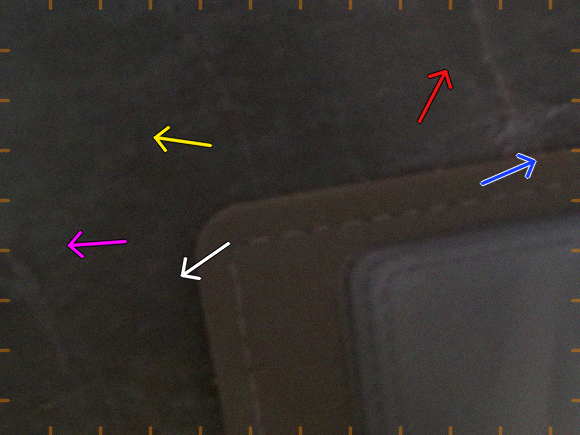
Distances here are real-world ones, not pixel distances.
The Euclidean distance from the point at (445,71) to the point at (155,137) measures 29 millimeters.
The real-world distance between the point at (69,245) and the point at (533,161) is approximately 47 millimeters.
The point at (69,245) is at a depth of 87 millimeters.
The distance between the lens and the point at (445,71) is 88 millimeters.
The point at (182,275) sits 89 millimeters from the camera.
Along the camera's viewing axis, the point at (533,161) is 91 millimeters out.
